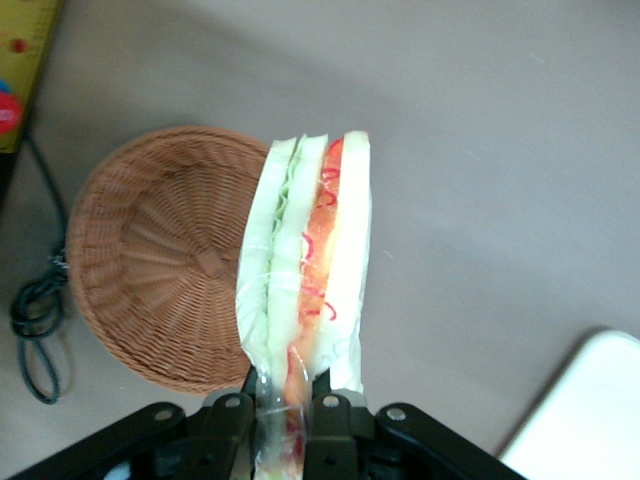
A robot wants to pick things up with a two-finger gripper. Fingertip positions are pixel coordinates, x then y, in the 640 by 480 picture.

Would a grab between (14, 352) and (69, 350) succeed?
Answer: No

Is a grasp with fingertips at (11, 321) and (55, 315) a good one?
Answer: Yes

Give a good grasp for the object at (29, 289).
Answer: [[5, 319], [60, 314]]

